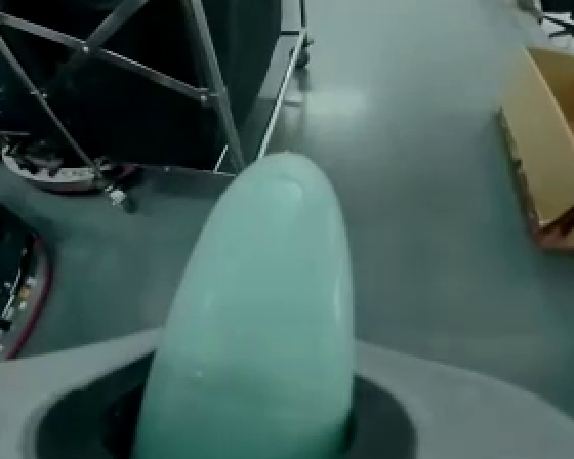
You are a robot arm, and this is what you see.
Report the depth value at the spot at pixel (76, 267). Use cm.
85.7
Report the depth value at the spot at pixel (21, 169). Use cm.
91.5
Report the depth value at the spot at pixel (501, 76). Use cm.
120.5
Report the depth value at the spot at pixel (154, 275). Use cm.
85.6
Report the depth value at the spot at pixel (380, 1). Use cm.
155.5
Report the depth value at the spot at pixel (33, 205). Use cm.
95.3
